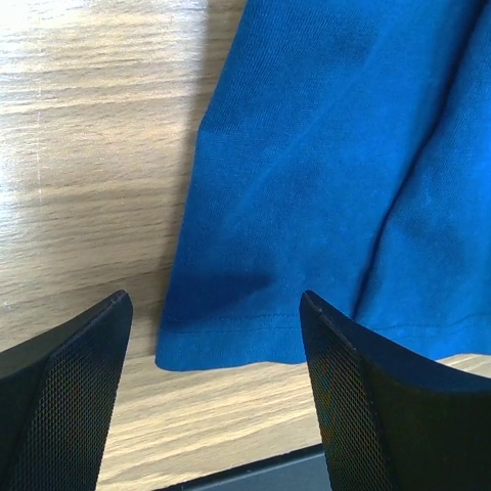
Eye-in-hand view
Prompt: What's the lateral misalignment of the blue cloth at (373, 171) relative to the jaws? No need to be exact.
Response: Estimate: 6 cm to the right.

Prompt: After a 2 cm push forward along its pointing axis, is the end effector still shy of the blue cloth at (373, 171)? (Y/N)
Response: Y

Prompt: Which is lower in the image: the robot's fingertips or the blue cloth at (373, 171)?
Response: In the image, the robot's fingertips appear lower than the blue cloth at (373, 171).

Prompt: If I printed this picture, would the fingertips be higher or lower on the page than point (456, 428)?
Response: In the picture, the fingertips appear higher than point (456, 428).

